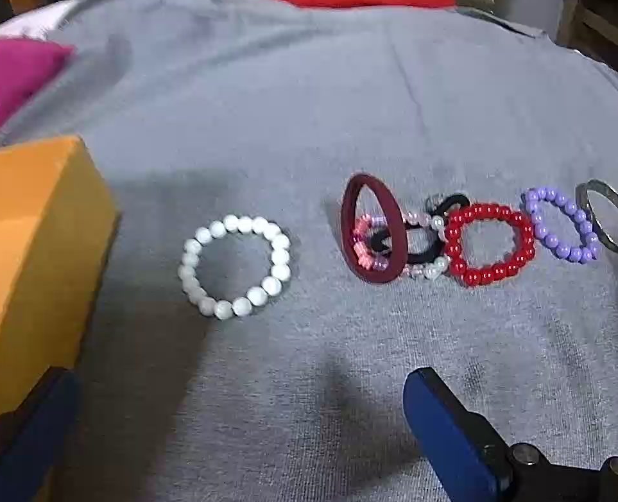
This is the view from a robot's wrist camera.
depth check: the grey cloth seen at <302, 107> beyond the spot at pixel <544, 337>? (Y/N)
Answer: Y
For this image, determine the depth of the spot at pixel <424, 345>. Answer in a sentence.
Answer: The range from the camera to the spot at pixel <424, 345> is 176 millimetres.
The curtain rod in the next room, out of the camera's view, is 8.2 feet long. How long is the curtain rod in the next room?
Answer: The curtain rod is 8.2 feet long.
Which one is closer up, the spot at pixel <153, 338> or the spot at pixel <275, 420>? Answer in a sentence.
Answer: In the comparison between the spot at pixel <153, 338> and the spot at pixel <275, 420>, the closer to the camera is the spot at pixel <275, 420>.
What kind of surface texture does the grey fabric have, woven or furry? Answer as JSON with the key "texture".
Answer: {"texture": "woven"}
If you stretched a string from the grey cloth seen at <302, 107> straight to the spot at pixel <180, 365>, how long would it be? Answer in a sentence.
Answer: The straight-line distance between the grey cloth seen at <302, 107> and the spot at pixel <180, 365> is 227 millimetres.
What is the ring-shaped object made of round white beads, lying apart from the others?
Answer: It is a beaded bracelet.
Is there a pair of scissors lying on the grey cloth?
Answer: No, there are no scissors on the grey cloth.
